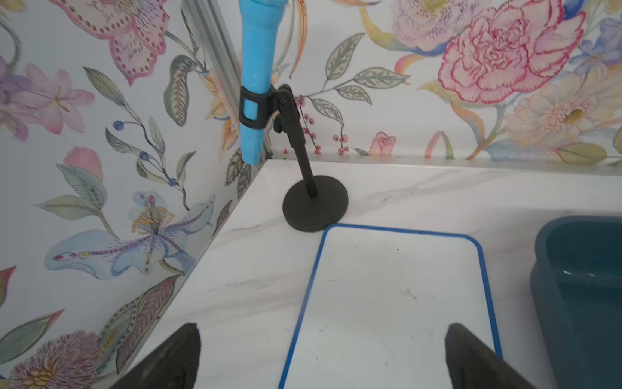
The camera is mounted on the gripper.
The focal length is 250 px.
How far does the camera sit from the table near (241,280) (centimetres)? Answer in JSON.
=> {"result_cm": 35.8}
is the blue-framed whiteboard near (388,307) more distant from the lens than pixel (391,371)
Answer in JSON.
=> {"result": true}
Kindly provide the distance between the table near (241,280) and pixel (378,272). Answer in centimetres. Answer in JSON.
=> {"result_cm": 18.9}
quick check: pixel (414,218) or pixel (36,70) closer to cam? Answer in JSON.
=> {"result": "pixel (36,70)"}
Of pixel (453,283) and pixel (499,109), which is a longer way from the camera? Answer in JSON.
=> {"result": "pixel (499,109)"}
